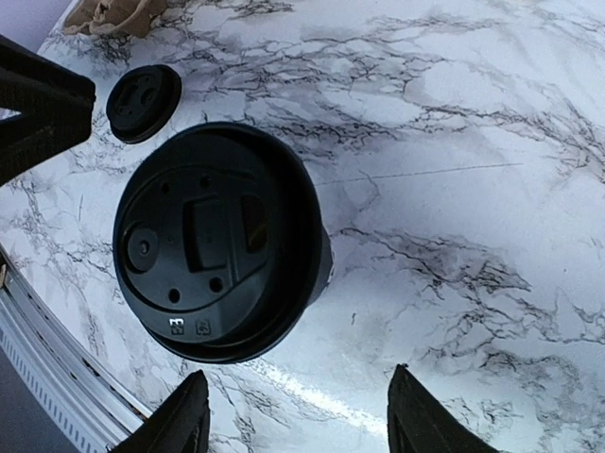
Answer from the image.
**Question:** distance camera the spot at pixel (77,239)
No need to be exact. Answer in a sentence.
**Answer:** The depth is 285 millimeters.

**Question:** distance camera the spot at pixel (388,170)
No need to be exact. Answer in a sentence.
**Answer:** The depth is 215 millimeters.

**Question:** distance camera the spot at pixel (267,281)
No need to be exact. Answer in a sentence.
**Answer:** The depth is 93 millimeters.

**Question:** distance camera the spot at pixel (446,282)
No need to be exact. Answer in a sentence.
**Answer:** The depth is 190 millimeters.

**Question:** distance camera the spot at pixel (175,330)
No need to be exact. Answer in a sentence.
**Answer:** The depth is 99 millimeters.

**Question:** distance camera the spot at pixel (182,427)
No need to be exact. Answer in a sentence.
**Answer:** The depth is 68 millimeters.

